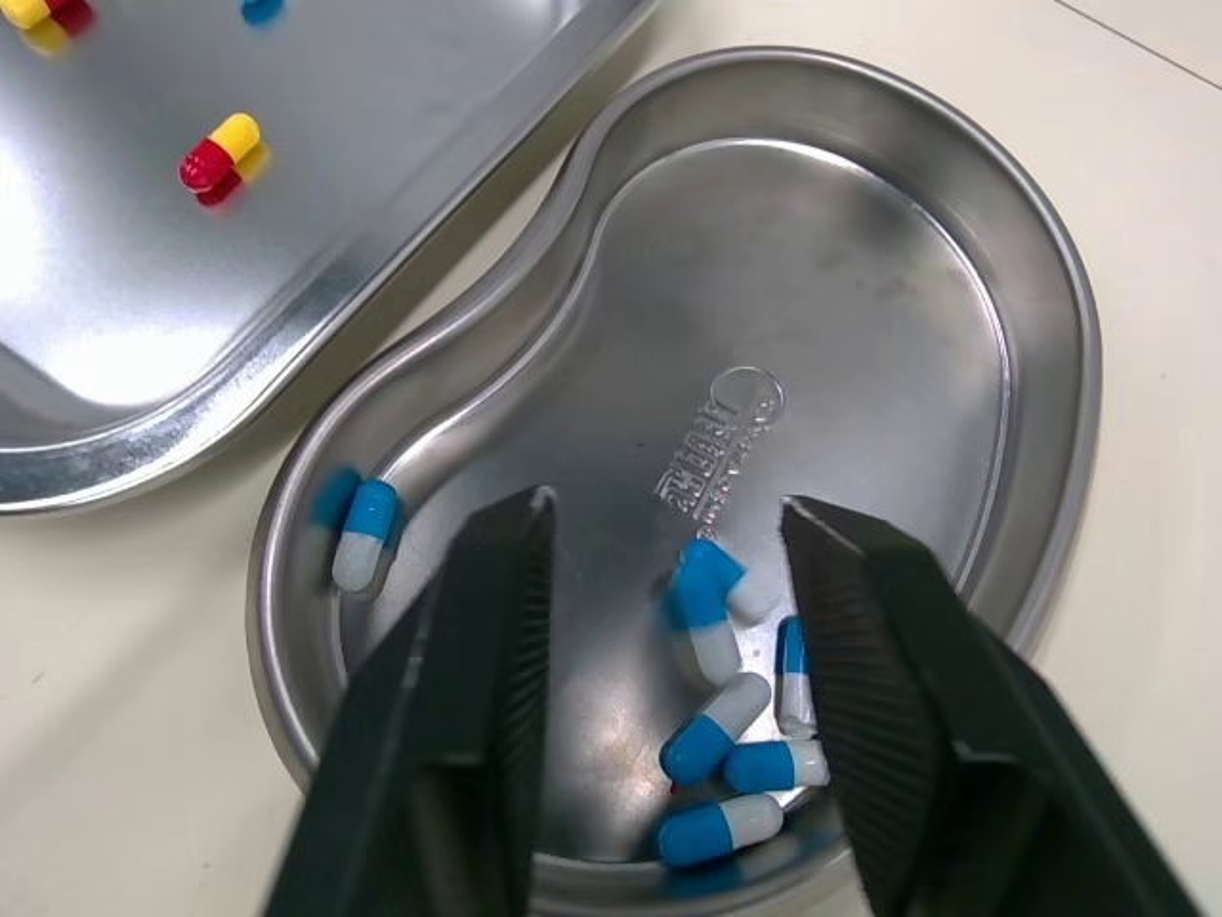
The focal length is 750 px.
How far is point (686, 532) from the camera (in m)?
0.147
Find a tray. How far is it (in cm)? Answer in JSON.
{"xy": [787, 281], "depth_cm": 17.3}
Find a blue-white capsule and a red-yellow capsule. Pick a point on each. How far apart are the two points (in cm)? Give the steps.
Blue-white capsule: pixel (707, 831), depth ≈ 11.6 cm
Red-yellow capsule: pixel (235, 138), depth ≈ 16.4 cm
Gap in the image plane ≈ 16.3 cm
Depth gap = 16.4 - 11.6 = 4.8 cm
Distance = √(gap in the image plane² + depth gap²) = √(16.3² + 4.8²) = 17.0 cm
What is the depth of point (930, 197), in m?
0.180
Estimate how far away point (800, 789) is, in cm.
12.3
